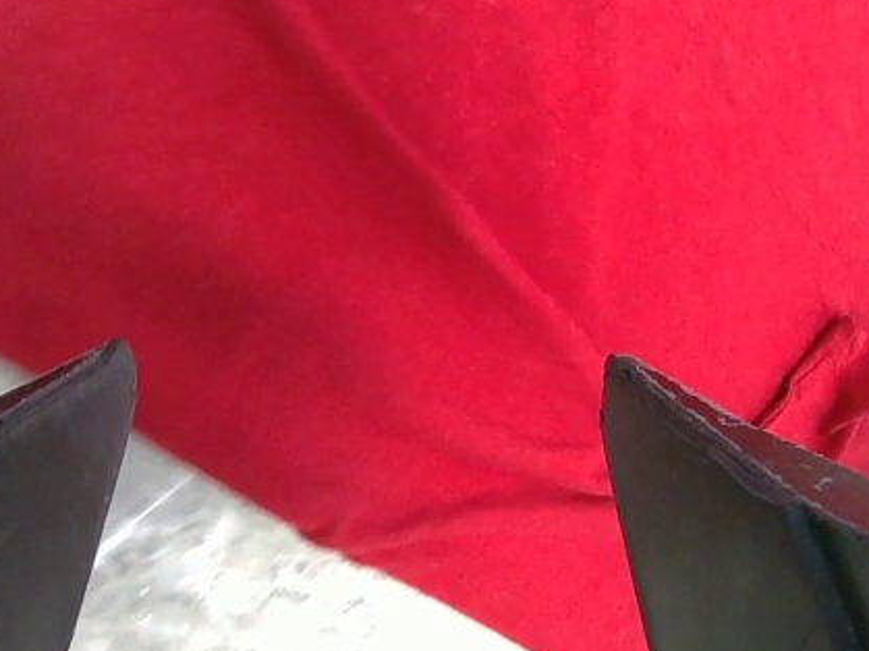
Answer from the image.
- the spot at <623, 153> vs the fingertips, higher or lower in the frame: higher
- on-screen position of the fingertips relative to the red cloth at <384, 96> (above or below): below
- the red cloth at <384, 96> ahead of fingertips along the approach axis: 11.9 centimetres
